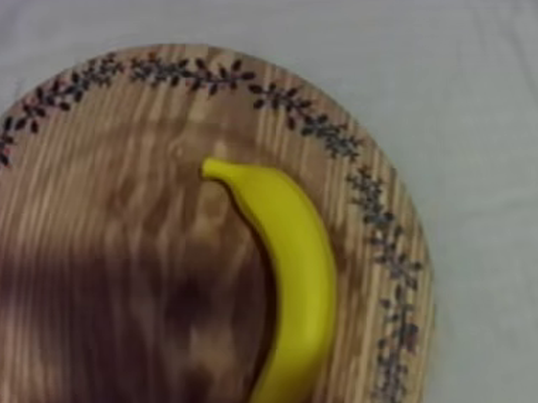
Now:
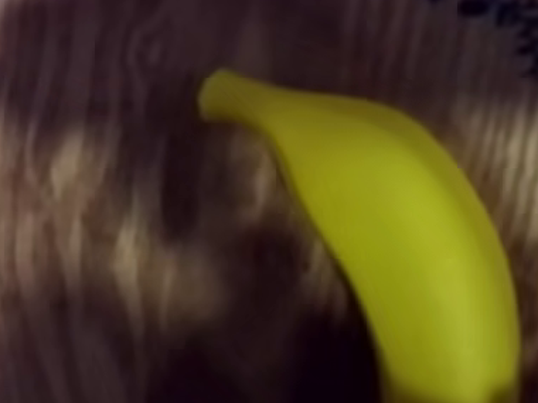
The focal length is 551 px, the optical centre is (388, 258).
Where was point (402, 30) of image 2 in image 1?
[278, 143]
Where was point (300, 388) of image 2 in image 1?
[240, 299]
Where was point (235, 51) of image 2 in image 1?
[212, 153]
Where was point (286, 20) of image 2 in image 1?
[232, 141]
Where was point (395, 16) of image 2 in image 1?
[275, 138]
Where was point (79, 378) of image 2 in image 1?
[130, 301]
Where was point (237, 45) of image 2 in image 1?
[213, 151]
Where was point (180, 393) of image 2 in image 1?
[182, 306]
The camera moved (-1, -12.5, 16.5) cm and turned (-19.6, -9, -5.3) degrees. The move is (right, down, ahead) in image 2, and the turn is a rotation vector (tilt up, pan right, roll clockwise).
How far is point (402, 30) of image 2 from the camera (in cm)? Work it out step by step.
Same point in image 1: (278, 143)
Lens distortion: too large to triangulate
Depth by eye ≈ 12.5 cm
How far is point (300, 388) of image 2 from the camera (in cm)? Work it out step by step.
Same point in image 1: (240, 299)
Lens distortion: small
With the camera's turn undone = (240, 299) rotated by (19.6, 9, 5.3) degrees = (332, 98)
Shift in y = 98 - 388 = -290 px
Pixels from centre = 98 - 258 = -160 px
Depth = (focal length · move down - pixels from centre · move ahead) / shift = (551 · (-12.5) - (-160) · 16.5) / (-290) = (-6887.5 - (-2640)) / (-290) = -4247.5 / (-290) = 14.6 cm
